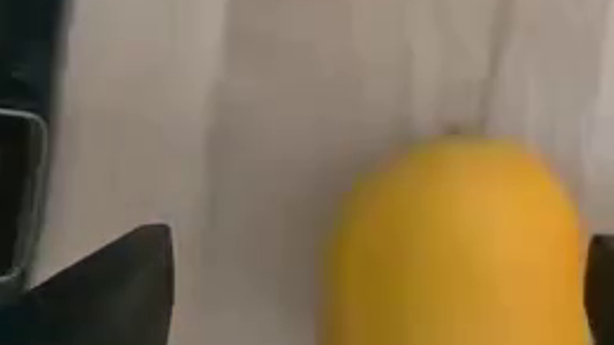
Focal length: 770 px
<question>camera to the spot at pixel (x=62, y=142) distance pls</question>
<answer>0.204m</answer>
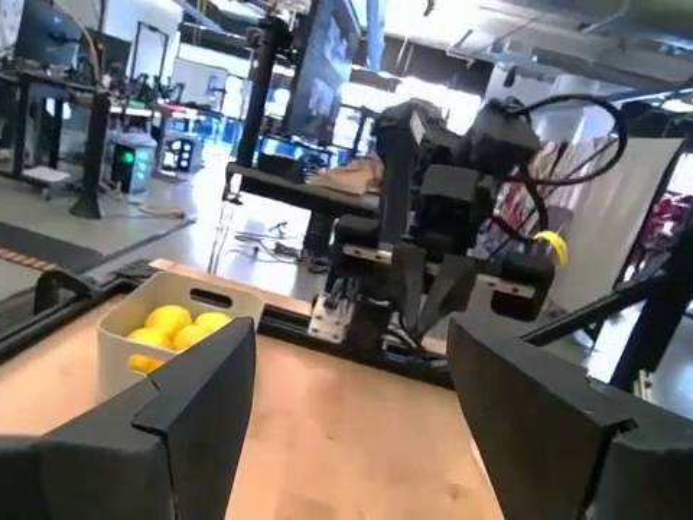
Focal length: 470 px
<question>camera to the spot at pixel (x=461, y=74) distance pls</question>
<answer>5.632m</answer>
